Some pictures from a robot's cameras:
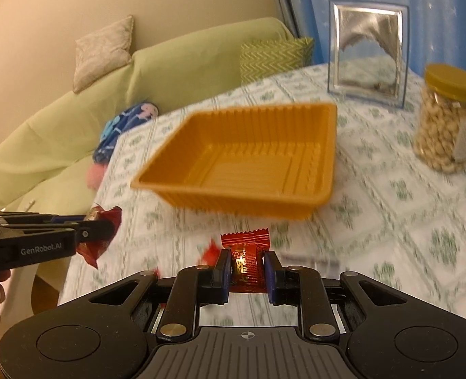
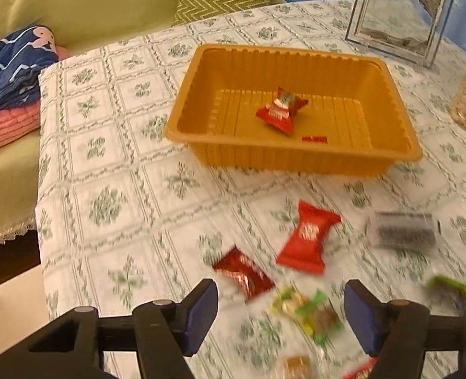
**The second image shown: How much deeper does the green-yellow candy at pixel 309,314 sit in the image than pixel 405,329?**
19.9 centimetres

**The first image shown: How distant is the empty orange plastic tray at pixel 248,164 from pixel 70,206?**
118.9 centimetres

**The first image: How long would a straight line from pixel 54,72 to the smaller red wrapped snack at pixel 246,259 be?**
197.6 centimetres

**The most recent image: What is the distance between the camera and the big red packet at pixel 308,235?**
32.2 centimetres

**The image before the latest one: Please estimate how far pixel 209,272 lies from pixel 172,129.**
55.1 centimetres

